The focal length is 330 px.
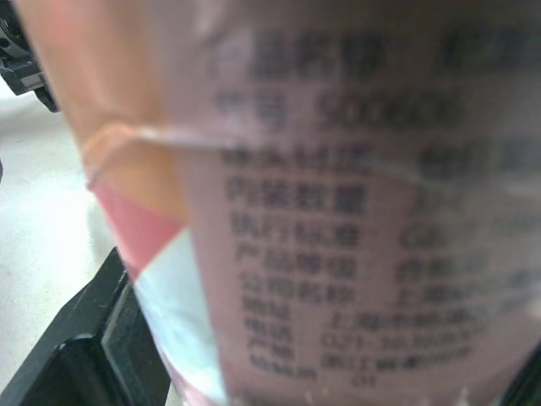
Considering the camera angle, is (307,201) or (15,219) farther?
(15,219)

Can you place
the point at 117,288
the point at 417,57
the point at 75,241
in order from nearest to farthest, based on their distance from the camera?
the point at 417,57, the point at 117,288, the point at 75,241

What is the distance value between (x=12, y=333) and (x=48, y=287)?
1.7 centimetres

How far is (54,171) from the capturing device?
16.5 centimetres

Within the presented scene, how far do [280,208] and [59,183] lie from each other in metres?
0.154

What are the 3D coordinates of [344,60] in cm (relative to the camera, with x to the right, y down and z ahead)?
(0.8, -1.6, 3.7)

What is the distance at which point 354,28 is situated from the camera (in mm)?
36

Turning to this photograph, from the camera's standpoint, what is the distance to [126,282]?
0.065 metres

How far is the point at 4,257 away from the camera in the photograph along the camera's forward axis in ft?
0.406

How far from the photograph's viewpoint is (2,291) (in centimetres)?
11.2

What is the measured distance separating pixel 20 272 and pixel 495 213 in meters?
0.144

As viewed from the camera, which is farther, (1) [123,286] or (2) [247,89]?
(1) [123,286]

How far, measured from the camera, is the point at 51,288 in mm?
112

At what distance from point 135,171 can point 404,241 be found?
0.127 feet

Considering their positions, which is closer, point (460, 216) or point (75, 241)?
point (460, 216)

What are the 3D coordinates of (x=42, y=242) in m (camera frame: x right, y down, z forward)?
(-0.091, 0.015, 0.129)

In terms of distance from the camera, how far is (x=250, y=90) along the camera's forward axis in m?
0.040

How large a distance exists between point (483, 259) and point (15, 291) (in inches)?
5.38

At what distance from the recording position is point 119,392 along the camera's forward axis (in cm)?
6.0

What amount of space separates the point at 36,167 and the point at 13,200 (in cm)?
2.7

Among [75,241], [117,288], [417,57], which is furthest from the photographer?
[75,241]

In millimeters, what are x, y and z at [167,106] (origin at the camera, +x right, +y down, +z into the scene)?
(-14, -13, 44)

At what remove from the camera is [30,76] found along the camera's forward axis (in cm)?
13.2
